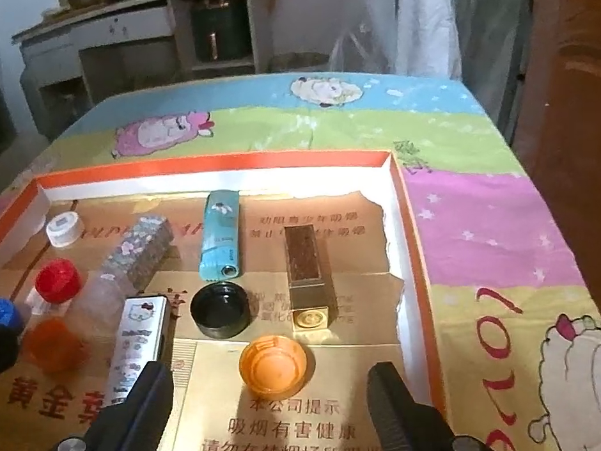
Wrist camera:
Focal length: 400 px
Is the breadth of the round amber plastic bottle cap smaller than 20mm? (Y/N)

N.

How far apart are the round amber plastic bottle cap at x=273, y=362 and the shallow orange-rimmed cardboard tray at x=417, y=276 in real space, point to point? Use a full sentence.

distance from the round amber plastic bottle cap to the shallow orange-rimmed cardboard tray is roughly 80mm

